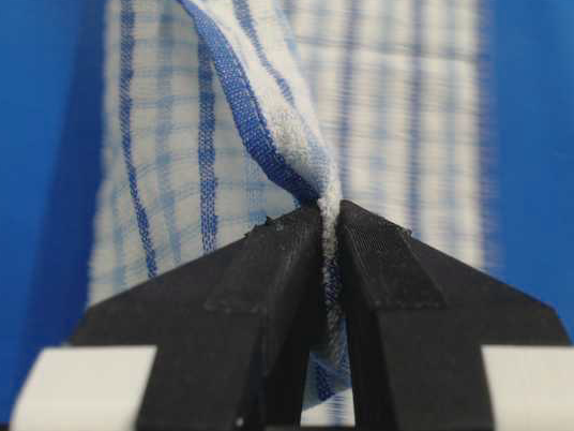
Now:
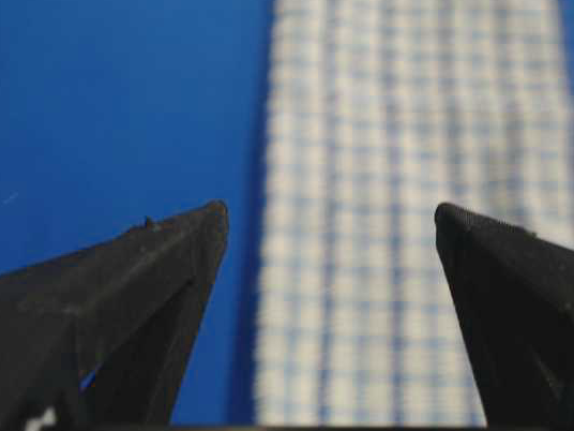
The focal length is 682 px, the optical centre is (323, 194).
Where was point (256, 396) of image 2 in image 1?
hidden
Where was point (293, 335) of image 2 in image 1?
hidden
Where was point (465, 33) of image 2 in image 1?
out of view
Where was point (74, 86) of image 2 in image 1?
out of view
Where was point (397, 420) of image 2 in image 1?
hidden
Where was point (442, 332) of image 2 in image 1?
hidden
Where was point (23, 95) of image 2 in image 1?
out of view
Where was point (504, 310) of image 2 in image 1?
on the gripper
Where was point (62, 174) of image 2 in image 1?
out of view
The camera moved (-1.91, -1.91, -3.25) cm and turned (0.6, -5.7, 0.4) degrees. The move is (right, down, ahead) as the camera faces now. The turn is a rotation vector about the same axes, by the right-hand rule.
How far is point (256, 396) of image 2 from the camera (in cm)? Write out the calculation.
Match in image 1: hidden, so can't triangulate
Depth by eye ≈ 25.0 cm
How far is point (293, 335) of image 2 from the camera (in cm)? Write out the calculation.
Match in image 1: hidden, so can't triangulate
Depth by eye ≈ 26.0 cm
